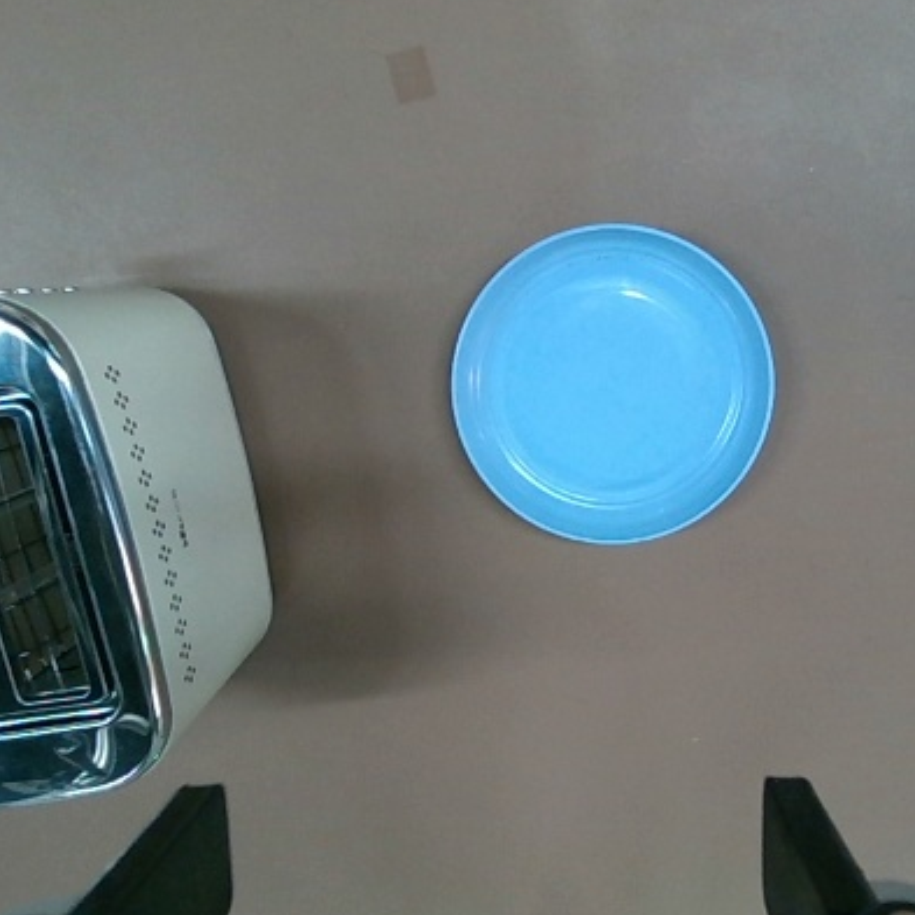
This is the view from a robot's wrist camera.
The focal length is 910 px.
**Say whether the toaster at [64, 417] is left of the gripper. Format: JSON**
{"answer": true}

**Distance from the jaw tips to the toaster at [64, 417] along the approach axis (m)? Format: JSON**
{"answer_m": 0.248}

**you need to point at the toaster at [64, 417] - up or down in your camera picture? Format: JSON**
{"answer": "up"}

